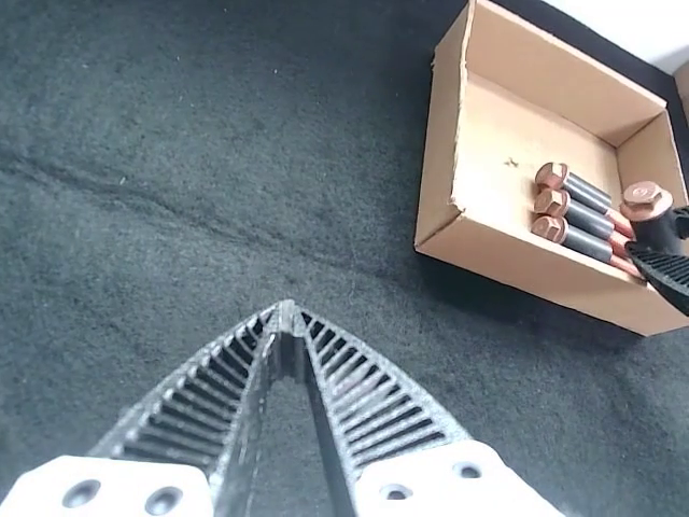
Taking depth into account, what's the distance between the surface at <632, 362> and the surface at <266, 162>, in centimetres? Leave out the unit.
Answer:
19.9
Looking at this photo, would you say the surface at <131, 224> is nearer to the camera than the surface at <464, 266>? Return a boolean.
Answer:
true
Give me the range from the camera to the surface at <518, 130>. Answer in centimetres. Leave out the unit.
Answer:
28.2
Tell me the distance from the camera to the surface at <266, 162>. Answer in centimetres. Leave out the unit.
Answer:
19.8
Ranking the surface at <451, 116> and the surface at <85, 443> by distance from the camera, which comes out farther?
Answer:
surface at <451, 116>
